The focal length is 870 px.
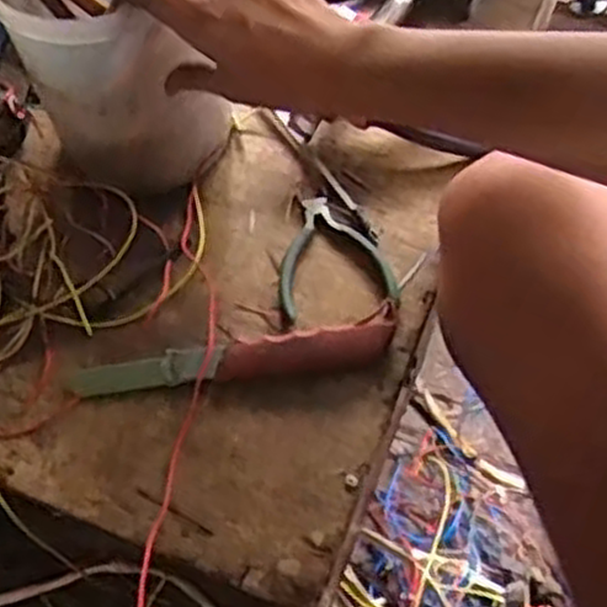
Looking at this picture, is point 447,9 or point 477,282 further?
point 447,9

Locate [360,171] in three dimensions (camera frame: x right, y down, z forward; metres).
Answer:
(0.042, -0.099, 0.646)

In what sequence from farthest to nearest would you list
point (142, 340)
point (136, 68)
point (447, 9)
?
point (447, 9) → point (142, 340) → point (136, 68)

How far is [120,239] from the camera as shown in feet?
2.012

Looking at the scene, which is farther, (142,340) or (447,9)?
(447,9)

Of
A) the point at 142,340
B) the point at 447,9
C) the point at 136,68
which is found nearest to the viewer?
the point at 136,68

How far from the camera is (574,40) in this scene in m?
0.426

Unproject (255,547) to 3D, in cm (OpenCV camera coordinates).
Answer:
(-2.8, 14.1, 52.0)

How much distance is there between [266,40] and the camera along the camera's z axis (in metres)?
0.464

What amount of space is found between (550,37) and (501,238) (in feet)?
0.424

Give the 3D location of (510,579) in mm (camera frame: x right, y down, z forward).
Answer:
(185, 245, 806)

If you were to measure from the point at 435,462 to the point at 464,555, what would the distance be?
0.093 meters

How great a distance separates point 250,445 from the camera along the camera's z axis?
21.52 inches

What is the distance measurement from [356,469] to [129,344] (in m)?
0.171

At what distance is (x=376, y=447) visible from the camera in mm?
548

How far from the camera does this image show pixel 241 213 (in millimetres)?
627

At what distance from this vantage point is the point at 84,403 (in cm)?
56.3

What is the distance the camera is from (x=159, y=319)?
589 mm

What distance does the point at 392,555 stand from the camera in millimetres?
815

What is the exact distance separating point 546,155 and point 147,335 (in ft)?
0.931

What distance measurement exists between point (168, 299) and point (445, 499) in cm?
39.1

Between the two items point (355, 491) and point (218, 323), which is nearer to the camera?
point (355, 491)

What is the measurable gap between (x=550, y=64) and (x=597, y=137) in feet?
0.141
